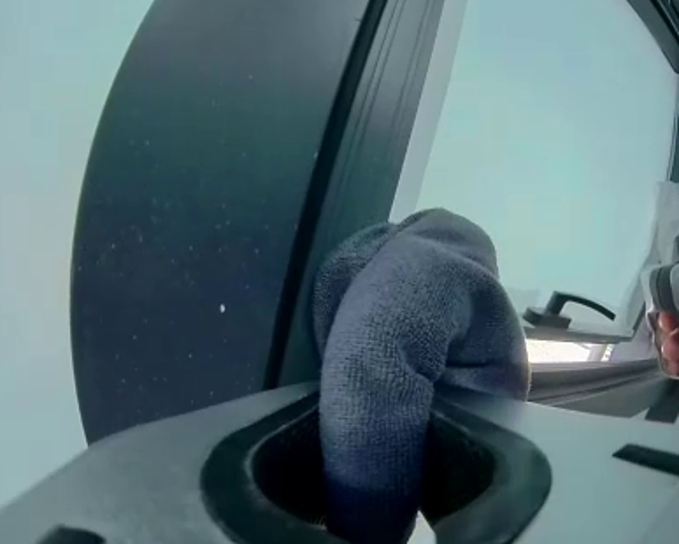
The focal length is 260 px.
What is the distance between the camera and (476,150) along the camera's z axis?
29.2cm

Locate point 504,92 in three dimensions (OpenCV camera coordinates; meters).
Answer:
(0.218, -0.241, 0.268)

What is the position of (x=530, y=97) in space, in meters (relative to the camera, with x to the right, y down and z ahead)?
(0.270, -0.248, 0.273)

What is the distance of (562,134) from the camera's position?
11.65 inches

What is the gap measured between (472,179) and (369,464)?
0.335 metres

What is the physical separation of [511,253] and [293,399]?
38.4 cm

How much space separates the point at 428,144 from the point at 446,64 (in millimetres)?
108

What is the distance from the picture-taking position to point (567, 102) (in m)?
0.279

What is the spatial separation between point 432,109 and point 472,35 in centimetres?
12.9

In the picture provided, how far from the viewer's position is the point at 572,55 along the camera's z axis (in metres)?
0.251

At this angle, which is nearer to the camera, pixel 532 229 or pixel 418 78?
pixel 418 78

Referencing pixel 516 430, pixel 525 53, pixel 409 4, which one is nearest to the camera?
pixel 516 430

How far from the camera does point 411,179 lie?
290 mm

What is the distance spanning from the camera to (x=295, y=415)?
0.263 feet

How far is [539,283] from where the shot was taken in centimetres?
37.5

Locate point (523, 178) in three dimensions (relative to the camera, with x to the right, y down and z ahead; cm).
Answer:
(26.4, -13.3, 31.3)

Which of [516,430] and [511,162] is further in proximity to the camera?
[511,162]

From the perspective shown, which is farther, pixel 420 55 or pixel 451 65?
pixel 451 65

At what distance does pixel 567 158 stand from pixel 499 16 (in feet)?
0.799

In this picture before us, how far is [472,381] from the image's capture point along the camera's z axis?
0.306 feet

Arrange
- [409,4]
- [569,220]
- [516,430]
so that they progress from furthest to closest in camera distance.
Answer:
[569,220] → [409,4] → [516,430]

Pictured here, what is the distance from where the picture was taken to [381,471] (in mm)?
74

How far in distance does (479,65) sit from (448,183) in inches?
6.58
